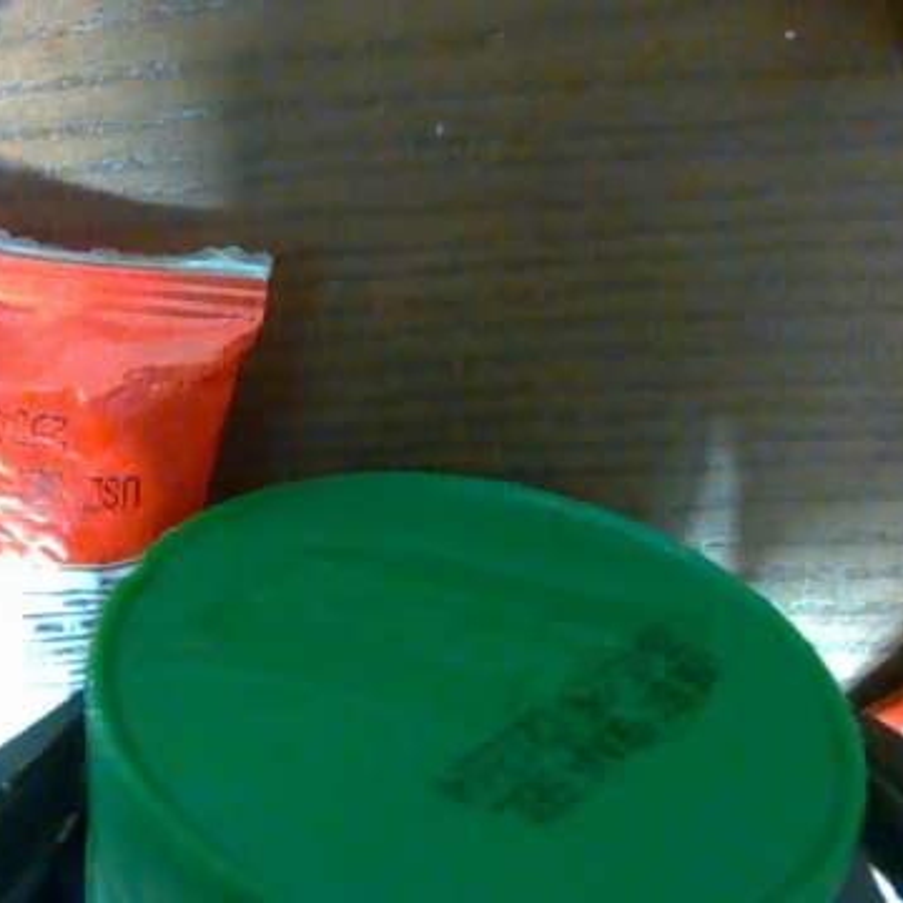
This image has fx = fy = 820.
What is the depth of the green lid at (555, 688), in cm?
7.5
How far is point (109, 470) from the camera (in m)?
0.085
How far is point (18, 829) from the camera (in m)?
0.072
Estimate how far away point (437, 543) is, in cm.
9.0
